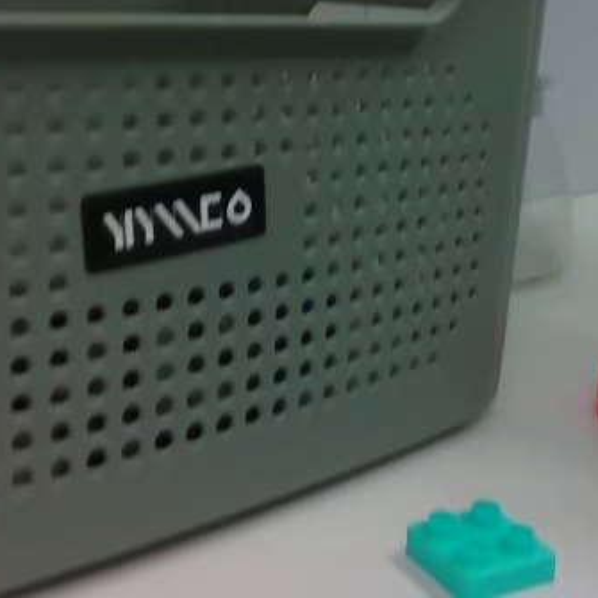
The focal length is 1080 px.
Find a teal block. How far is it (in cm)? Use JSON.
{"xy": [479, 547], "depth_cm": 31.4}
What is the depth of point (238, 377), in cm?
32.0
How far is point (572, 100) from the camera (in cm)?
84.5
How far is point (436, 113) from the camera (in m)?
0.36
